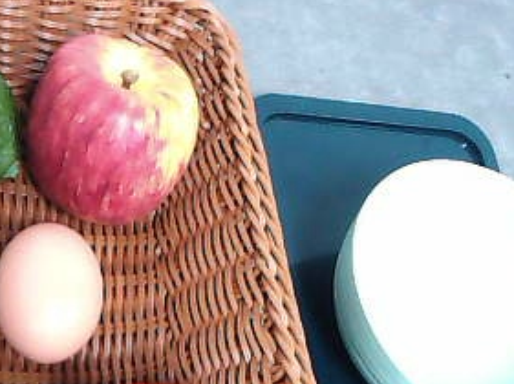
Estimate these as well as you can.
Is the red apple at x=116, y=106 narrow enough to fit between the fingers when they open to 5 in? Yes or no? Answer: Yes.
Which lateral direction should the egg be displaced in so that it is horizontally centred in the frame, the camera remaining stationary? Answer: Right.
In image coordinates, must the egg move up or down to reach the red apple? Answer: Up.
Would the red apple need to be nudged right or left to be horizontally centred in the image? Answer: Right.
